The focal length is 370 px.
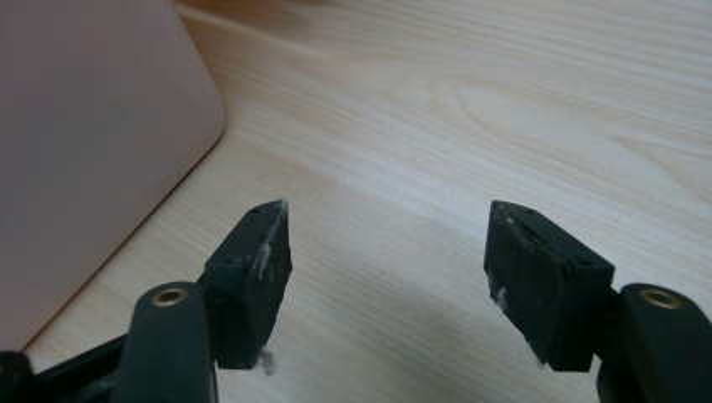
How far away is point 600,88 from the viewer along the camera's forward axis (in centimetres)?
16.7

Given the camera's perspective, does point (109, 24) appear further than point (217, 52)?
No

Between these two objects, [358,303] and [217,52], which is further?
[217,52]

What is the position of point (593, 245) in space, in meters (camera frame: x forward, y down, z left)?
(0.133, 0.016, -0.087)

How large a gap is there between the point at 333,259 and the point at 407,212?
35mm

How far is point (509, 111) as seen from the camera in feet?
0.54

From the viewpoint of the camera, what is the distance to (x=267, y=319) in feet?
0.26

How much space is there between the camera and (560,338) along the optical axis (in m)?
0.07

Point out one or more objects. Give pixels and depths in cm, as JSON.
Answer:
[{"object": "table", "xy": [506, 109], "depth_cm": 16.6}, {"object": "pink box", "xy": [91, 141], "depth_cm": 11.8}]

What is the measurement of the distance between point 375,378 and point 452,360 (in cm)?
2.6

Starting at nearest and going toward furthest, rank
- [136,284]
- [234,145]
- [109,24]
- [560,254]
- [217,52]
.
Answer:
[560,254] → [109,24] → [136,284] → [234,145] → [217,52]

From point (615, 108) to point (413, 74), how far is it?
92 mm

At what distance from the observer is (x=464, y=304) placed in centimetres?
12.7

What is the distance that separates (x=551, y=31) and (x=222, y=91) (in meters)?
0.17

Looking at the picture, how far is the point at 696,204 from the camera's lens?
13.7 centimetres

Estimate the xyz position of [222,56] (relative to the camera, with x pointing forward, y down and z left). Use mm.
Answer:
(201, -80, 73)

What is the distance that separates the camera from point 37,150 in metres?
0.11

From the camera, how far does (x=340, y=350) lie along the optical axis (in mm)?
123
